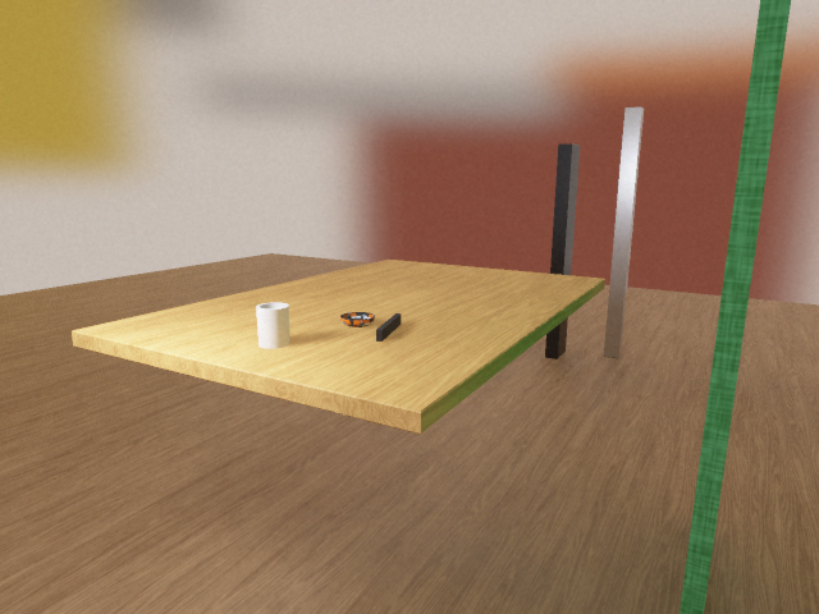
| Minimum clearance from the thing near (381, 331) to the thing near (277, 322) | 14.2 cm |
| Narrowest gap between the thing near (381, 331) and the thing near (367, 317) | 3.4 cm |
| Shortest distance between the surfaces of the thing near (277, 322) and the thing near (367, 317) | 12.4 cm |
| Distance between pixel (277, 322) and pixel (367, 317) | 22.2 cm |
